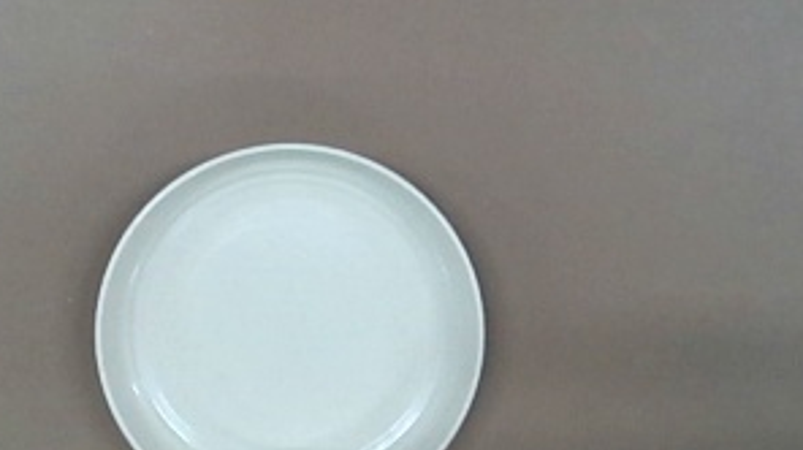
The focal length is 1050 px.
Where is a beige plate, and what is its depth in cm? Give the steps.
Location: (291, 334)
Opposite edges: (96, 334), (484, 334)
Size in the image = 484 - 96 = 388 px
Real size ≈ 19.8 cm
Depth = focal length * real size / size in the image = 1050 * 19.8 / 388 = 53.6 cm
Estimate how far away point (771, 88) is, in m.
0.545
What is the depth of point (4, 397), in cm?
56.5
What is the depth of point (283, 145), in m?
0.525
